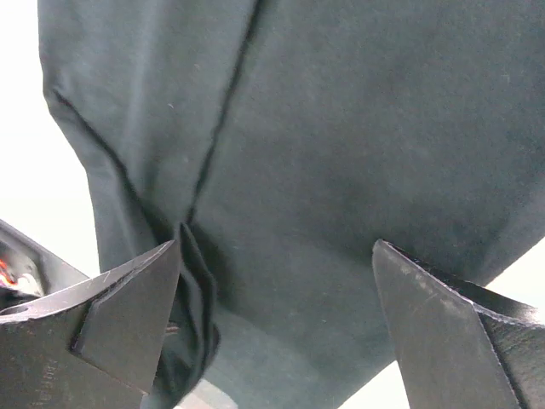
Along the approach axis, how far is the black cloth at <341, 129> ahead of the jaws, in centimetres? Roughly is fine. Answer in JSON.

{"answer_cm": 3}

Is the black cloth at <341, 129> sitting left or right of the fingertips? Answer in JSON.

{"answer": "right"}

